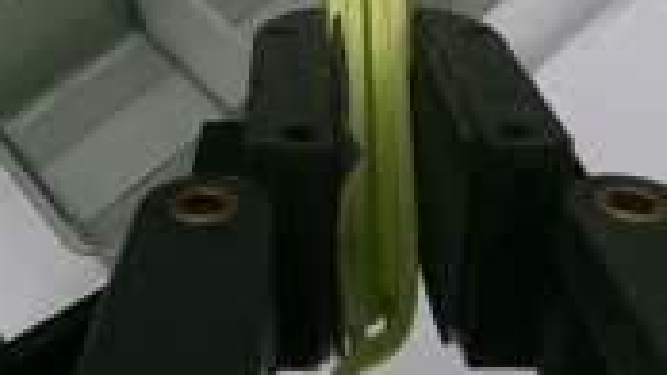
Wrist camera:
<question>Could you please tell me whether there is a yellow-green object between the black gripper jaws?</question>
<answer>Yes, a yellow-green object is between the jaws.</answer>
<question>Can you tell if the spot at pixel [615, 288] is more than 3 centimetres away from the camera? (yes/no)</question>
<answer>Yes</answer>
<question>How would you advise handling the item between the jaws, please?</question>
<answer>Grip it gently and evenly.</answer>
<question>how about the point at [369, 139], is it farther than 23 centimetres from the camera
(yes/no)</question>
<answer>No</answer>
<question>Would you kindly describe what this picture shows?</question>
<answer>A black two-jaw gripper is positioned around a long yellow-green object, with a clear or pale container at the upper left on a light surface.</answer>
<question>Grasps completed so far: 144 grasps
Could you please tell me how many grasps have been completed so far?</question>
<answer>So far, 144 grasps have been completed.</answer>
